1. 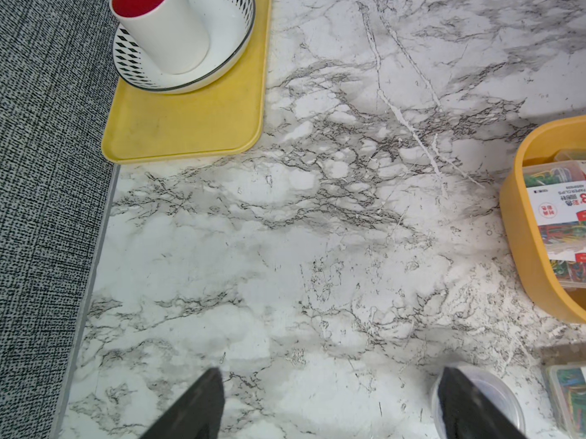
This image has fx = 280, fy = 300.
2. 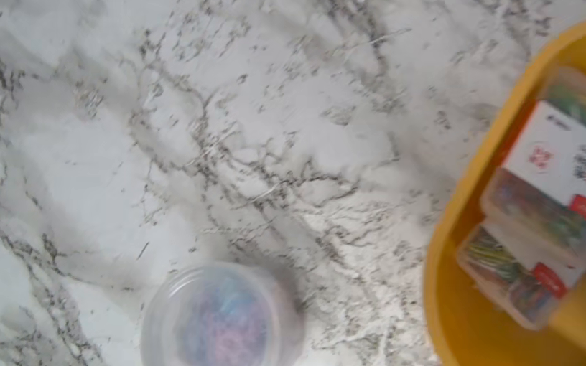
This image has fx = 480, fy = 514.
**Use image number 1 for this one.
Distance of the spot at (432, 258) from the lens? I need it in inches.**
about 10.3 in

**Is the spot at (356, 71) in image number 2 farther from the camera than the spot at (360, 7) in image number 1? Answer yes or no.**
no

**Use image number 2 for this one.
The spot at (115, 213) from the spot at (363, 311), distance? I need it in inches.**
about 5.7 in

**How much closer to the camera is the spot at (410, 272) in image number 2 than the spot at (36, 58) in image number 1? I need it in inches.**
5.4 in

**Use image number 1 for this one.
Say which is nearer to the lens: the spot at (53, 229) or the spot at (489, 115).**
the spot at (489, 115)

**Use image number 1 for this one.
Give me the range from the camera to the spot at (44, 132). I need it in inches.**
about 15.1 in

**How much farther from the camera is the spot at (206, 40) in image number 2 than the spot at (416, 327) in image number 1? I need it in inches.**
1.8 in

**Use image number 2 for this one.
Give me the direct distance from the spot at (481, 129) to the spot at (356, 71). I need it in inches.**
about 3.0 in

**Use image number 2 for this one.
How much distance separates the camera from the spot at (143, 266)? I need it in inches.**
about 10.9 in

